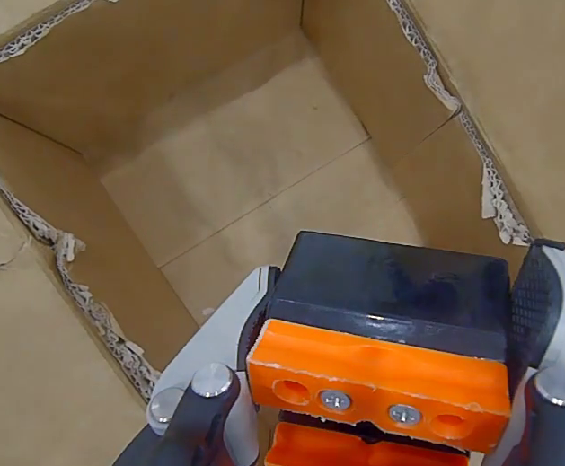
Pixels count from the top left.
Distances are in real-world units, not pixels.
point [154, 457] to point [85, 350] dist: 0.175 m.
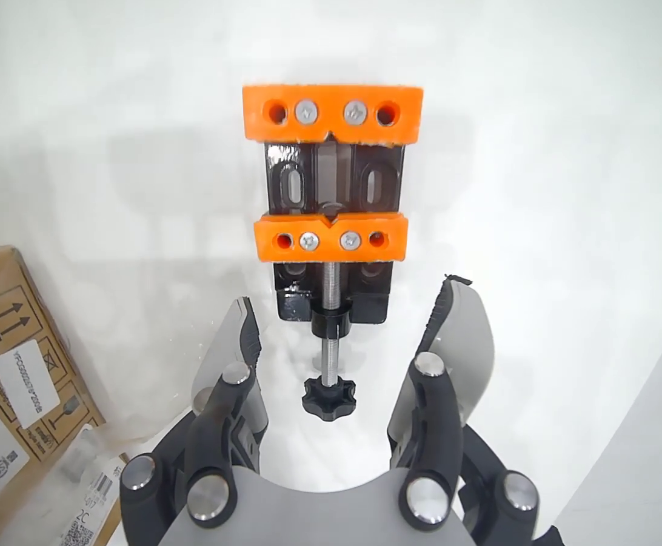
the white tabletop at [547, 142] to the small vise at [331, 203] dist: 0.110 m.
